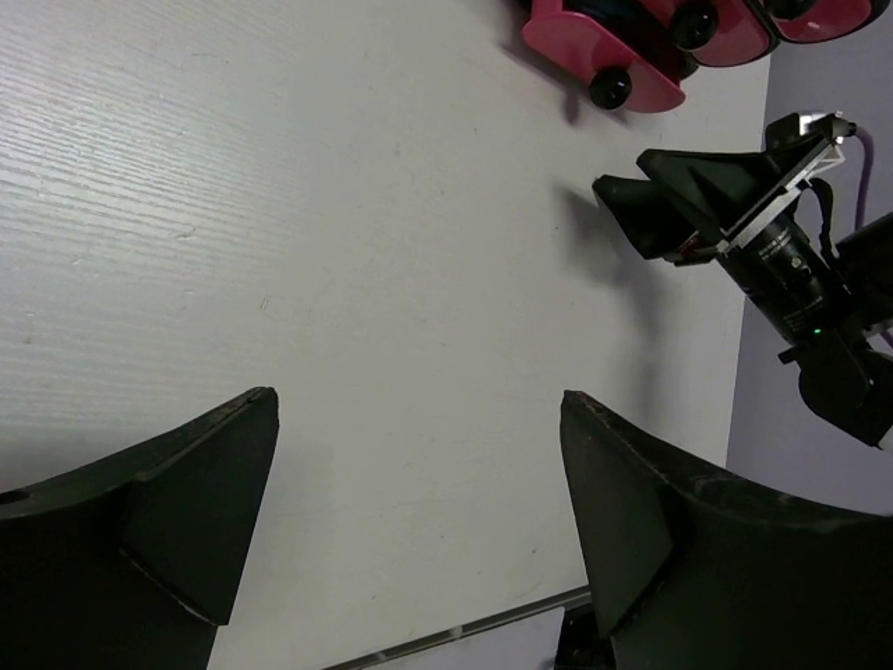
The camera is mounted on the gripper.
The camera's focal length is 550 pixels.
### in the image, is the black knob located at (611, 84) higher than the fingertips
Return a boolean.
True

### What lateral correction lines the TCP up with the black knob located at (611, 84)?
13.2 centimetres to the right

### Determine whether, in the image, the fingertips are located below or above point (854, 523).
Above

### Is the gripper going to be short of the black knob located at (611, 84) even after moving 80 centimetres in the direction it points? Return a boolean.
False

